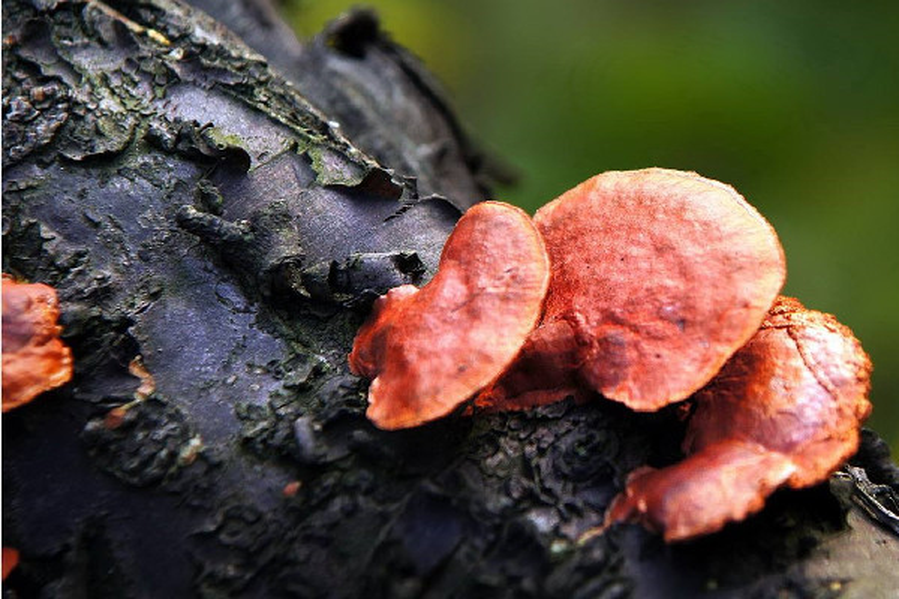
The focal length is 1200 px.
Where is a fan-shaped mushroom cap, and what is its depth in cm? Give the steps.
Position in the image: (760, 427)
Edges: (649, 526), (853, 337)
Span in the image = √((853 - 649)² + (526 - 337)²) = 278 px
True span ≈ 5.8 cm
Depth = focal length × true span / span in the image = 1200 × 5.8 / 278 = 25.0 cm
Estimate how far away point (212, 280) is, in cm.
28.1
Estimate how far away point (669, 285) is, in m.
0.263
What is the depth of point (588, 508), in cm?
25.2
